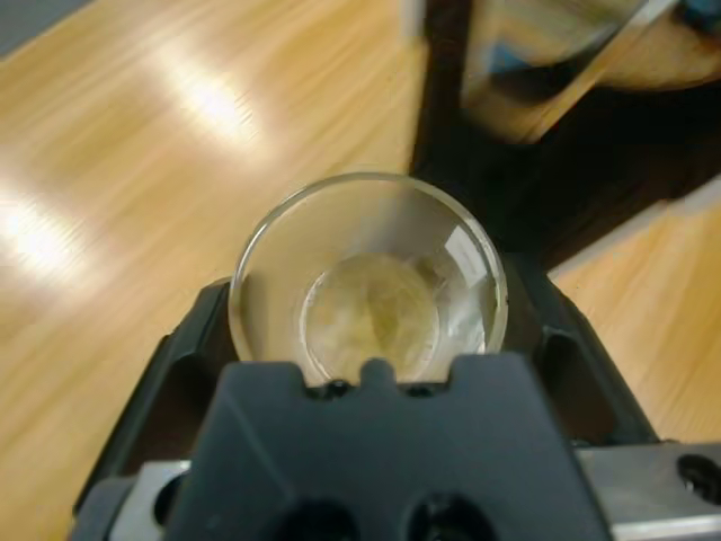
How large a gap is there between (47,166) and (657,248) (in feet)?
1.331

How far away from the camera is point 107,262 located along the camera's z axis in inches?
7.90

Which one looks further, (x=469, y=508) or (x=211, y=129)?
(x=211, y=129)

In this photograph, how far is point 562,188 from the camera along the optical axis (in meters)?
0.103

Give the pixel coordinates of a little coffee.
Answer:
(372, 316)

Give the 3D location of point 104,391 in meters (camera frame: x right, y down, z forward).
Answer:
(-0.141, 0.053, 0.178)

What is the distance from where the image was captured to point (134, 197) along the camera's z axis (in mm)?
215

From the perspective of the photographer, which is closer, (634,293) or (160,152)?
(634,293)

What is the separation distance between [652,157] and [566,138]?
2.0 centimetres

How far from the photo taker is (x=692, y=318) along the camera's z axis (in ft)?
0.651

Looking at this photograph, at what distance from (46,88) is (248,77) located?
0.153 metres

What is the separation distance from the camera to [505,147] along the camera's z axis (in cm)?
10.1

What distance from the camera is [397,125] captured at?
23.8cm

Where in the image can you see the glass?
(367, 281)

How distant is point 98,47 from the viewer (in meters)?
0.255

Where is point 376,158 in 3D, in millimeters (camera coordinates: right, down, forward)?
(6, -91, 229)

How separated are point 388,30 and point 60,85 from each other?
25.5 cm

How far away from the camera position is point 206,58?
9.98 inches

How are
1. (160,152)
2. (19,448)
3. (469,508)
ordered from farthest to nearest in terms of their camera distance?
(160,152) → (19,448) → (469,508)
